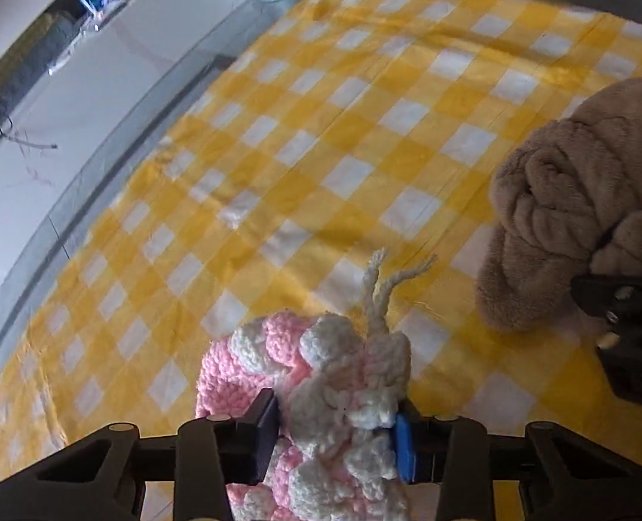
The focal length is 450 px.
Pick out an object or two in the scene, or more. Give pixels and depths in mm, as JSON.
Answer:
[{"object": "yellow checked cloth", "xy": [335, 146], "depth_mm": 306}, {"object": "brown plush", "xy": [586, 206], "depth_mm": 158}]

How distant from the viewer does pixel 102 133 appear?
4.433 ft

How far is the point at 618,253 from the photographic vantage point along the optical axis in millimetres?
137

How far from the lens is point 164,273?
12.60 inches

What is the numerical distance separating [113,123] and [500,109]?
1.420 meters

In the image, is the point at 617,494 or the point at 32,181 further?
the point at 32,181

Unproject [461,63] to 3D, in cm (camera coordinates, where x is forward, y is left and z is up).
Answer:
(29.6, -10.2, 14.7)

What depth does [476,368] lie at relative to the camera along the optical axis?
20.1 centimetres

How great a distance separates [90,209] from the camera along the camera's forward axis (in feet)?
3.957

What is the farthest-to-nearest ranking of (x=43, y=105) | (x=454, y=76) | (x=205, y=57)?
(x=205, y=57), (x=43, y=105), (x=454, y=76)

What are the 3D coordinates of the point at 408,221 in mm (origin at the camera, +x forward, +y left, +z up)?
(255, -50, 23)

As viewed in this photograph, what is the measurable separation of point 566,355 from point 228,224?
23.1 centimetres

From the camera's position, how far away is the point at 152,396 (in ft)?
0.897

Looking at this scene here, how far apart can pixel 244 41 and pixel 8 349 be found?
1.206m

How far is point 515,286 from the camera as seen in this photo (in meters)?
0.181

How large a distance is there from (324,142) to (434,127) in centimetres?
7.8

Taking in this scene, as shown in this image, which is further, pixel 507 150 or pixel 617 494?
pixel 507 150

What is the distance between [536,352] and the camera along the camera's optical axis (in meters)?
0.191
